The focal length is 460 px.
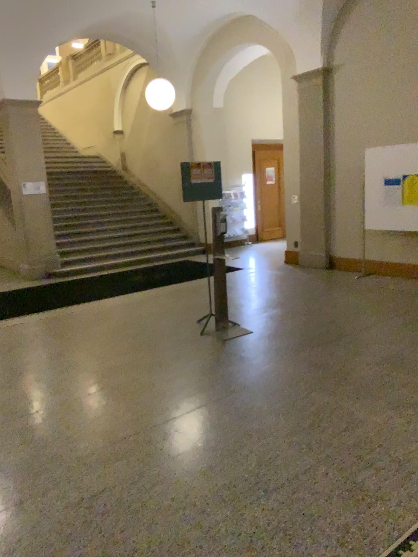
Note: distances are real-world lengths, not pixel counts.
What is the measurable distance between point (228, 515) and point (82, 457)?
100 centimetres

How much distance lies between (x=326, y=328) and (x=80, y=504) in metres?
3.09

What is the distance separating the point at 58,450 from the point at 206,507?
1064mm

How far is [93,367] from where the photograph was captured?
4.13 metres

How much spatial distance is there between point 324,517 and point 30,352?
3419 mm

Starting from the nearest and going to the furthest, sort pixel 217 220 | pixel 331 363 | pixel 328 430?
pixel 328 430 → pixel 331 363 → pixel 217 220

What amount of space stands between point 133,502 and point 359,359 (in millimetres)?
2346

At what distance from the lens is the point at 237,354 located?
4230 mm

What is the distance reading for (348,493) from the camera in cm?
229

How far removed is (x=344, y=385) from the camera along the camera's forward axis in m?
3.47

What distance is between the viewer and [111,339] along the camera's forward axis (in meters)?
4.87

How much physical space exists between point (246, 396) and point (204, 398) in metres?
0.30

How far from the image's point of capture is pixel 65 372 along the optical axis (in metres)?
4.06

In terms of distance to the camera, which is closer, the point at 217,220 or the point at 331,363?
the point at 331,363

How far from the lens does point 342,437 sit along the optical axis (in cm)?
278

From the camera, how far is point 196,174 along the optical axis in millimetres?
4770

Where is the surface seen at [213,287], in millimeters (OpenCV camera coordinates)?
(57, 159, 4965)

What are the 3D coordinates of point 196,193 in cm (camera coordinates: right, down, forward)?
(-12, -81, 479)

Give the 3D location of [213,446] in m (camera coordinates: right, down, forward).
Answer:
(0.03, 1.04, 2.78)

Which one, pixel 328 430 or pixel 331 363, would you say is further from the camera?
pixel 331 363

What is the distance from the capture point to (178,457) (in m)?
2.69

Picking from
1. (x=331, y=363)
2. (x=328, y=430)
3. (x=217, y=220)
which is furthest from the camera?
(x=217, y=220)
